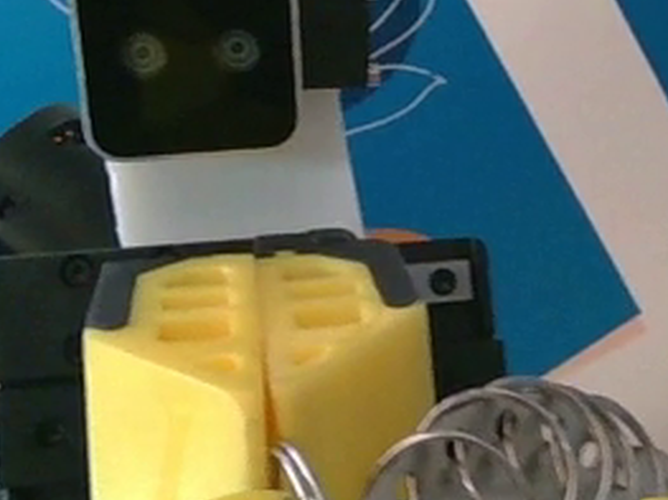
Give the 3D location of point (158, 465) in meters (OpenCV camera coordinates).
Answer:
(-0.022, 0.028, 0.135)

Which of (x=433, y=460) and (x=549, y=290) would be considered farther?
(x=549, y=290)

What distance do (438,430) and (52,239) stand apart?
0.173 meters

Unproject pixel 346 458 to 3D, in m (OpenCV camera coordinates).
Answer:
(0.002, 0.027, 0.132)

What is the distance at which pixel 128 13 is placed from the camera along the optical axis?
192mm

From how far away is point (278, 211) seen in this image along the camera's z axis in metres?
0.208

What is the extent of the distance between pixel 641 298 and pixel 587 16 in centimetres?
24.2

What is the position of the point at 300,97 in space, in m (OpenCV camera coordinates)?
(-0.006, -0.031, 0.202)

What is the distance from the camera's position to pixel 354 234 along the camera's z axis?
195 millimetres

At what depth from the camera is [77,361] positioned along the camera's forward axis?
0.651 ft

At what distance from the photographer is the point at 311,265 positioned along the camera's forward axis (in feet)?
0.586

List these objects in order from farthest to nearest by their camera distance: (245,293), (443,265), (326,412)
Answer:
1. (443,265)
2. (245,293)
3. (326,412)

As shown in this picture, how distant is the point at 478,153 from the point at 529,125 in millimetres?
48

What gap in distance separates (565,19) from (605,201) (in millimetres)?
155

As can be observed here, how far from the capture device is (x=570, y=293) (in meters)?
0.824

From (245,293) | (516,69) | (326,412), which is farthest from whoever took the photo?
(516,69)

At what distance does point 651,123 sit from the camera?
0.806 m

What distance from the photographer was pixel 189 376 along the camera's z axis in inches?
5.21

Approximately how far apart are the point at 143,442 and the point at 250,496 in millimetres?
51

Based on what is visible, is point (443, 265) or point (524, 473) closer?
point (524, 473)

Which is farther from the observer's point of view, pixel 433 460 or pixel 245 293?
pixel 245 293

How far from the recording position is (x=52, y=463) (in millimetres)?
199

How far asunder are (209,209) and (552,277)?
64.9 cm
